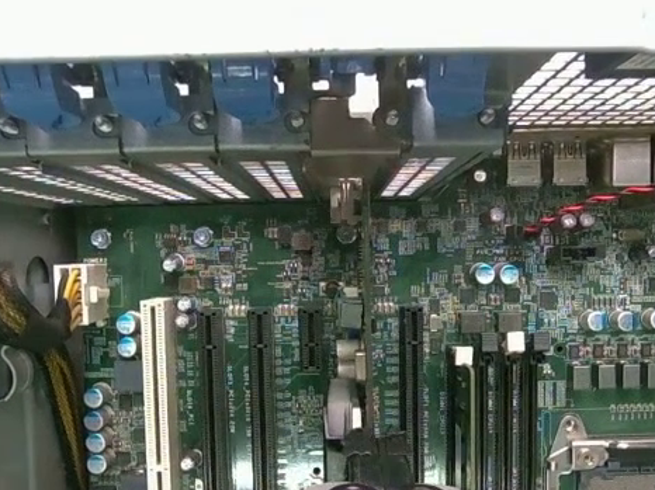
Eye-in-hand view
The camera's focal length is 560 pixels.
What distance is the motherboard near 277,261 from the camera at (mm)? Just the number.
228

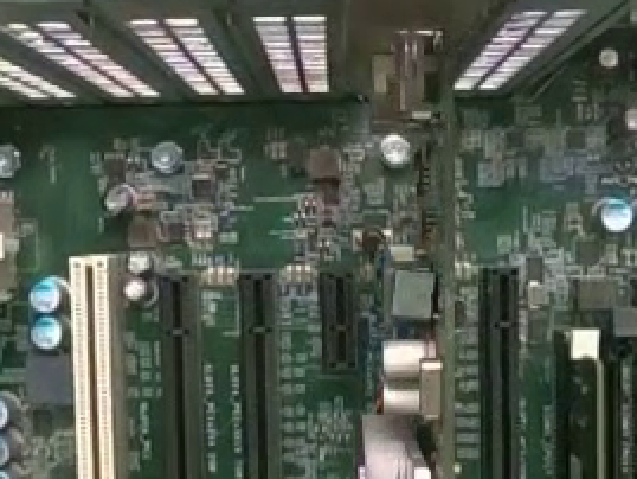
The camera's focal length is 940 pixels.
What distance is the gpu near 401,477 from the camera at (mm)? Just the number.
146

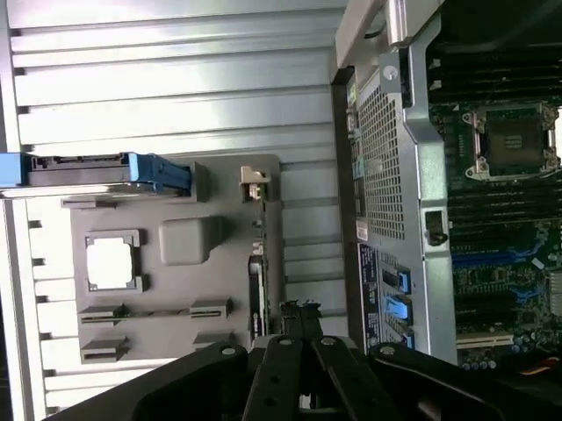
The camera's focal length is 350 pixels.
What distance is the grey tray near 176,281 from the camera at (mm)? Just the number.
362

